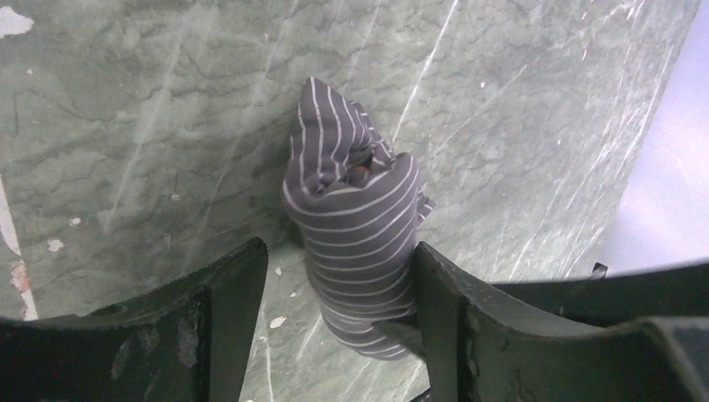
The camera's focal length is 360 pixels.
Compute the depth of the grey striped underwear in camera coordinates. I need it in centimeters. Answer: About 12.0 centimeters from the camera.
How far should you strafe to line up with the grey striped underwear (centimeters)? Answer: It's 0.8 centimeters right.
